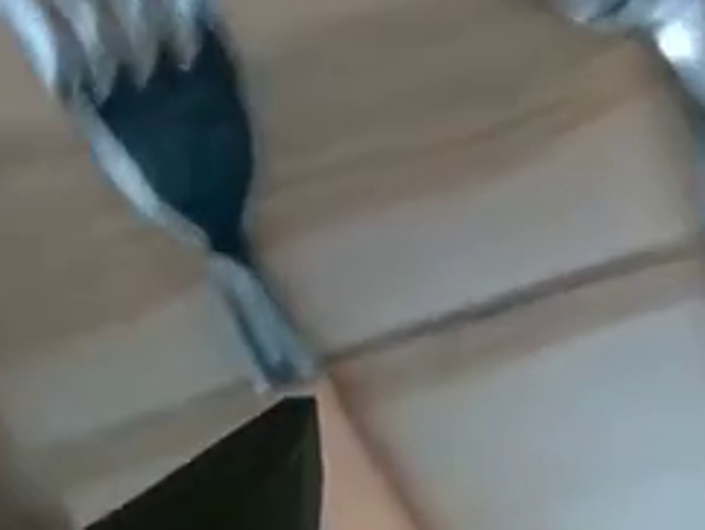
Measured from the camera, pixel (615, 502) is 172 millimeters away.
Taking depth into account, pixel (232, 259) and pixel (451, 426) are 49 millimeters apart.
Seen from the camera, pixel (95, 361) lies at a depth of 159 millimeters.
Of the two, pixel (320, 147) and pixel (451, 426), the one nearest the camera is pixel (320, 147).
